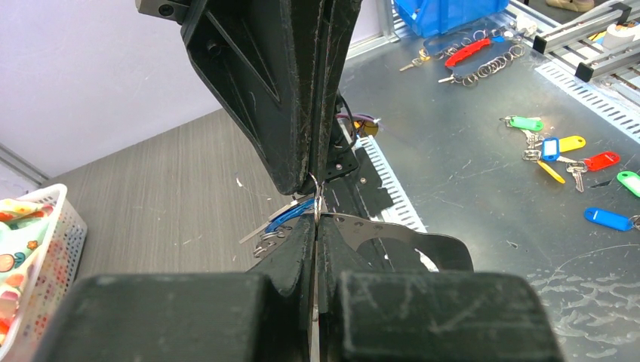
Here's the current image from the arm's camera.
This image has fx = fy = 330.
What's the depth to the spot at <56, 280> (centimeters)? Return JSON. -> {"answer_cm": 56.0}
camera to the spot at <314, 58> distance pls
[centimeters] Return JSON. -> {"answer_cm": 11.8}
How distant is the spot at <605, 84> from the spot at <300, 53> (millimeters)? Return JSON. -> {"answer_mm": 679}
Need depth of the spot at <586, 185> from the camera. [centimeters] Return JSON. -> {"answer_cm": 45.7}
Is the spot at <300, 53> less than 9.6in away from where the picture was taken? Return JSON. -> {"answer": true}
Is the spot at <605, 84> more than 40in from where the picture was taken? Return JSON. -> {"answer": false}
